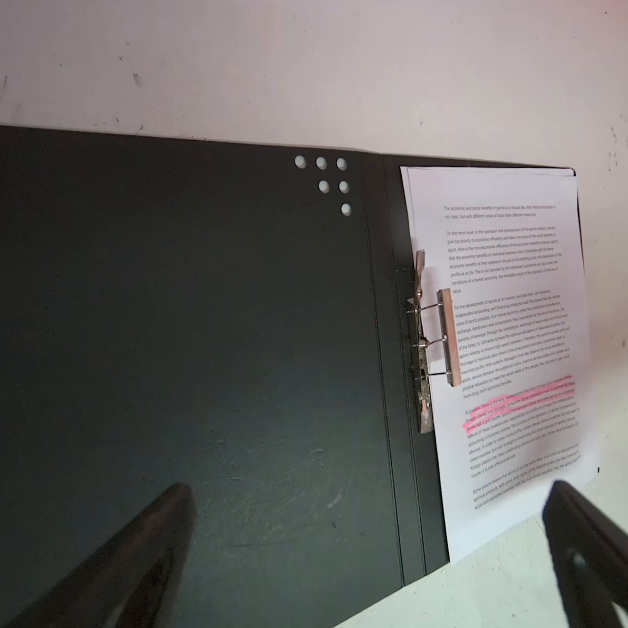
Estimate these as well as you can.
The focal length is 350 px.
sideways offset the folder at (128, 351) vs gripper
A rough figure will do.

Left 12cm.

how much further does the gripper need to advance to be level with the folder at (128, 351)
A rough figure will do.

10cm.

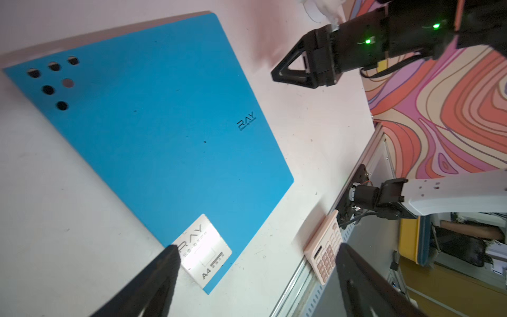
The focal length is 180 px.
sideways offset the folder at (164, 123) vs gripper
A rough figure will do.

Left 11cm.

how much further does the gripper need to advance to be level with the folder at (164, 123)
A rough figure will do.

16cm.

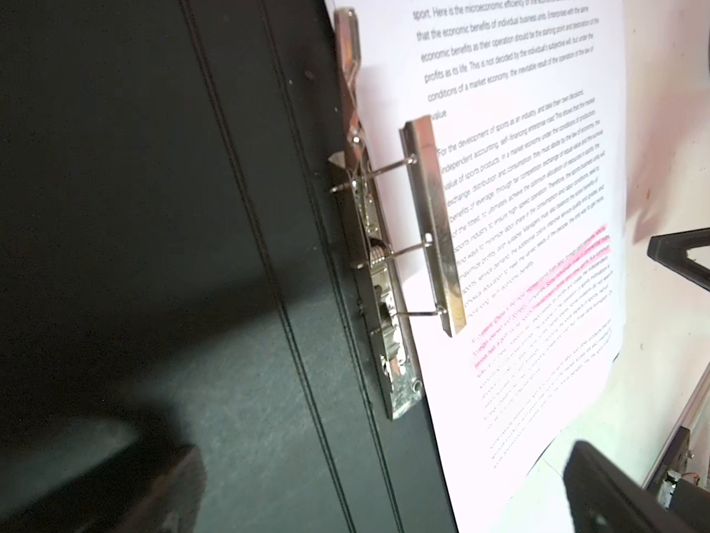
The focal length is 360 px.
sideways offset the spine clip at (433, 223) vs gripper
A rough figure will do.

Right 2cm.

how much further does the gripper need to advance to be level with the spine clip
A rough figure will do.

5cm.

